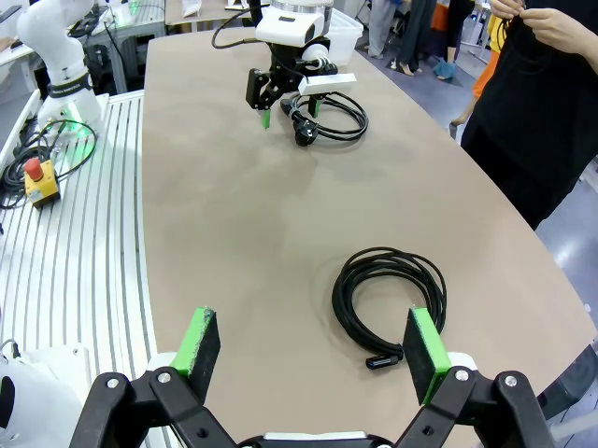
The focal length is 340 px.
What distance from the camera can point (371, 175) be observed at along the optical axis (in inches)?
21.00

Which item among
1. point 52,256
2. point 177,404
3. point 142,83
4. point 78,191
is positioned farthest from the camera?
point 142,83

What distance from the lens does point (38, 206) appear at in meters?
0.598

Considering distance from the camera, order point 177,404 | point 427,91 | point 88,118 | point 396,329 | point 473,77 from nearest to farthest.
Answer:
point 177,404 → point 396,329 → point 88,118 → point 427,91 → point 473,77

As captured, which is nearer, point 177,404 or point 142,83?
point 177,404

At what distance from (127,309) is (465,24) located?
5183 mm

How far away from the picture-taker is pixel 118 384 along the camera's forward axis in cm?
8.2

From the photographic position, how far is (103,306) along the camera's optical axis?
0.488m

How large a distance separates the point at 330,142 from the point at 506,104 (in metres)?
0.493

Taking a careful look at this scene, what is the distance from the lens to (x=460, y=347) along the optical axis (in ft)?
1.169

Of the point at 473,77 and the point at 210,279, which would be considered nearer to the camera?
the point at 210,279

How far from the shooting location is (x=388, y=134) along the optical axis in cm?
61.6

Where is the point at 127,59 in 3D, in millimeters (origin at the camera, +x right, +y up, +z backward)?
(-1251, 1254, -1987)

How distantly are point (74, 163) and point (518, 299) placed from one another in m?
0.959

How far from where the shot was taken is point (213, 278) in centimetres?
38.5

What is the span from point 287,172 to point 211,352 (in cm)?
42.0

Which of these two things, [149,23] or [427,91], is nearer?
[149,23]

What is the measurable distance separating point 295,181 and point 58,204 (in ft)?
1.783

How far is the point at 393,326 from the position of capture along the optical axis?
0.369 meters

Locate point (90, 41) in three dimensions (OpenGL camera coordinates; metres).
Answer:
(-1.175, 1.067, -1.401)

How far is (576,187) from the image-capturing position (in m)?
2.224

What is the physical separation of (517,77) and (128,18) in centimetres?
206.8

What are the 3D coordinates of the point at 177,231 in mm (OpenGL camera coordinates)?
(-162, 1, -423)
